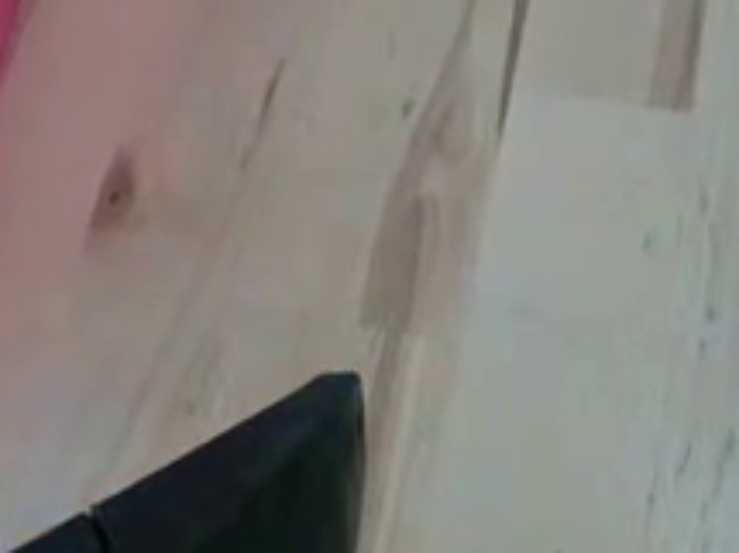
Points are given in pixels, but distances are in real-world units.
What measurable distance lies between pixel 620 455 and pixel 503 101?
8.8 cm

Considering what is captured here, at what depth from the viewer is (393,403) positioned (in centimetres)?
24.3

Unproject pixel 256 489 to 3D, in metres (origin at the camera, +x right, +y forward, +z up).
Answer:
(-0.007, 0.082, -0.015)

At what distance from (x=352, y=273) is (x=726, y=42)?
0.106 metres

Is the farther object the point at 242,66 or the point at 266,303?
the point at 242,66

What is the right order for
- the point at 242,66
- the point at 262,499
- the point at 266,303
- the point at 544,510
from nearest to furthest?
the point at 262,499
the point at 544,510
the point at 266,303
the point at 242,66

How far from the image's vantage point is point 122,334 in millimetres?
257

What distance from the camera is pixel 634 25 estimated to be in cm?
26.5

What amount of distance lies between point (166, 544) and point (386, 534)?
165mm

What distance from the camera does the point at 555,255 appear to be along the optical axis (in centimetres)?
24.9

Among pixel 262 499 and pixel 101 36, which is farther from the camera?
pixel 101 36

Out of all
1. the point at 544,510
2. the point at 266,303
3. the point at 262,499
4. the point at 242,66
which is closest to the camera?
the point at 262,499

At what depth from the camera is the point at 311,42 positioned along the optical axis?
0.275m

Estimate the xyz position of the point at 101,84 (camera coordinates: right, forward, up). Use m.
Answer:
(-0.062, 0.279, 0.046)

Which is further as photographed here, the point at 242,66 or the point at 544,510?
the point at 242,66

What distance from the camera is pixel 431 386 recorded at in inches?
9.58

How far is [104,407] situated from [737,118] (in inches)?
6.14

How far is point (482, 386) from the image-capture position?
0.793 ft

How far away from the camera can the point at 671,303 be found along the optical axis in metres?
0.241

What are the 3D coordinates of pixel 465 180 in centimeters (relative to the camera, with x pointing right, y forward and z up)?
(2.3, 25.8, 2.2)

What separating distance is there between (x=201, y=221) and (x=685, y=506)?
12.5 centimetres

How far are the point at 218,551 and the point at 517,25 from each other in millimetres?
214

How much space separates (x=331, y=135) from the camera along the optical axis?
266 mm
